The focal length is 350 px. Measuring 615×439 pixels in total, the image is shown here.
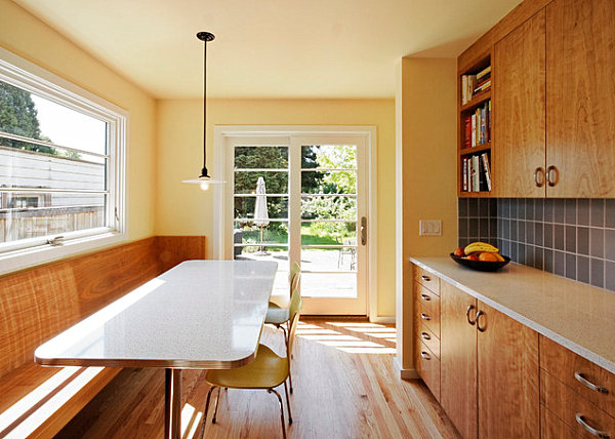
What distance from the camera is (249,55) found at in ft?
8.59

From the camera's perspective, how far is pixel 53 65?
2.24 meters

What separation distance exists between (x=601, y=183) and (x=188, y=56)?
2633mm

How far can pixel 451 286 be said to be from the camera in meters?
1.97

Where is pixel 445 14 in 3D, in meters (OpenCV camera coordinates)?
(0.80, -1.19, 2.07)

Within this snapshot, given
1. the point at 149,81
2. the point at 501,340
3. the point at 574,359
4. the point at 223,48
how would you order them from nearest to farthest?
the point at 574,359
the point at 501,340
the point at 223,48
the point at 149,81

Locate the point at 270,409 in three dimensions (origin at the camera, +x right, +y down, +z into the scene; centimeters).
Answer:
(-23, 119, 222)

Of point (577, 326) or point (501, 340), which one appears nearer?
point (577, 326)

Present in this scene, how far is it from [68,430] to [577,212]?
3035 millimetres

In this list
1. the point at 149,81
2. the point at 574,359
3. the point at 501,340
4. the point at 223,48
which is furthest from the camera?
the point at 149,81

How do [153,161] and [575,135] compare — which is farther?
[153,161]

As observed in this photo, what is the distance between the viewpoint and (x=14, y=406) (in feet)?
4.87

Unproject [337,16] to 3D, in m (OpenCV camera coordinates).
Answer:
(0.18, -1.19, 2.08)

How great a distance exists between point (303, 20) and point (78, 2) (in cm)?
124

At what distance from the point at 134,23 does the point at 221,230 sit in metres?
2.09

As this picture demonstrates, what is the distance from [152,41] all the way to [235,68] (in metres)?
0.65

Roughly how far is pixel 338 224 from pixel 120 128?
2.28m

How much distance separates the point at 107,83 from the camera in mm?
2838

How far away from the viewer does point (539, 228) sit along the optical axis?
219 cm

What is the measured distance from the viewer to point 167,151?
3.74 meters

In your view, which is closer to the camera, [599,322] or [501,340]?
[599,322]

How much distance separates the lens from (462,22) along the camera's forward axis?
2148 mm

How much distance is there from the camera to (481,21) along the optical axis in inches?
84.3
